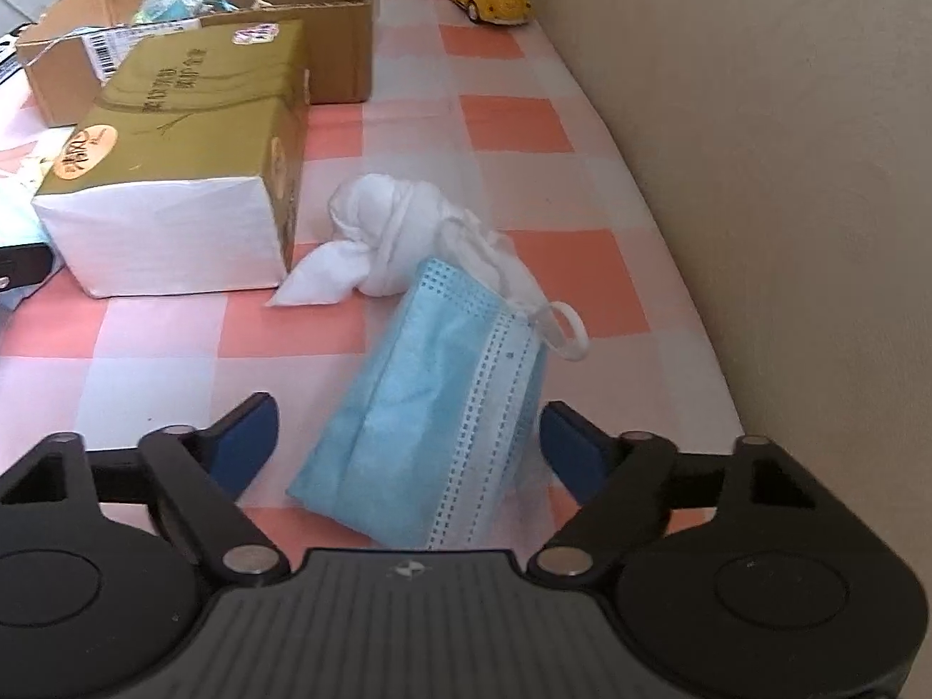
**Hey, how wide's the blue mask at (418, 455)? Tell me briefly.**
About 2.1 inches.

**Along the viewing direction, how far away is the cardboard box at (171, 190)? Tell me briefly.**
Somewhere near 6.4 inches.

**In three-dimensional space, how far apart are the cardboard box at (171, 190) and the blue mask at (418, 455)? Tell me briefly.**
About 4.5 inches apart.

